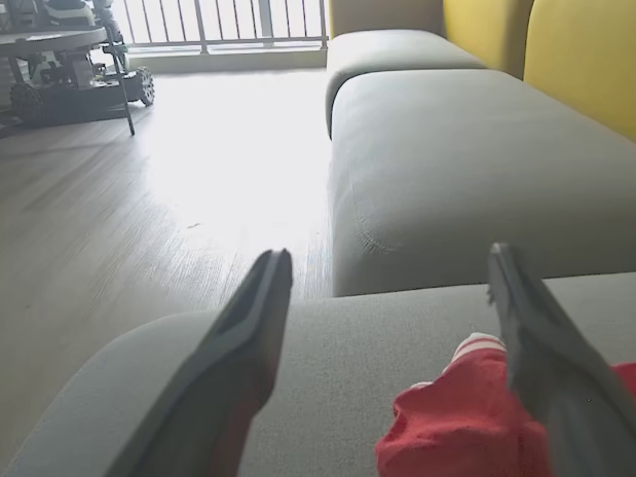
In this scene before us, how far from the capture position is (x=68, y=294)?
1.248 meters

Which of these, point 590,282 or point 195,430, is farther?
point 590,282

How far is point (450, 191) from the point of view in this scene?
2.266ft

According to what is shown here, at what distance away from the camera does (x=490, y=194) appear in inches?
26.45

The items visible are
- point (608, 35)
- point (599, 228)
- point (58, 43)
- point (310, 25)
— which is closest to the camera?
point (599, 228)

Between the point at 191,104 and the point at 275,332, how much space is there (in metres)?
3.004

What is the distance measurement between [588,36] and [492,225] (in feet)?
2.616

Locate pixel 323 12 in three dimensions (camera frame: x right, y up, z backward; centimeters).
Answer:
(4.5, 170.4, -374.8)

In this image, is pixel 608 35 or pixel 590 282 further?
pixel 608 35

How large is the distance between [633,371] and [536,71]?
137.8 cm

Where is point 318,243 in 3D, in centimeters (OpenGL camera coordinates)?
(0.5, -1.2, -138.6)

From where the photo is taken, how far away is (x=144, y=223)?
1564mm

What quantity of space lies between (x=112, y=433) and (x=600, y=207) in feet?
1.980

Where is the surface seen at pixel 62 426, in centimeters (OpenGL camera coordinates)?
(-18.6, -13.8, -39.8)

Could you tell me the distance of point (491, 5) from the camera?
175.3cm

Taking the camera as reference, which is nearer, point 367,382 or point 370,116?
point 367,382

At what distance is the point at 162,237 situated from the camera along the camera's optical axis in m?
1.471

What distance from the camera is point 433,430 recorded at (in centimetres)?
24.2

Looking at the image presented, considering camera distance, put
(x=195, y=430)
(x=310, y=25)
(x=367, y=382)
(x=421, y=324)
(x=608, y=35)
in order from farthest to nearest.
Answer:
(x=310, y=25)
(x=608, y=35)
(x=421, y=324)
(x=367, y=382)
(x=195, y=430)

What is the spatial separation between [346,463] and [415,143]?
2.203ft

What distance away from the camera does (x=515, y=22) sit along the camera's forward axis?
1.579 meters

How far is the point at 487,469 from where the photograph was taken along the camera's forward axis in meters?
0.226

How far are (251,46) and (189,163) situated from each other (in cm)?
219.0
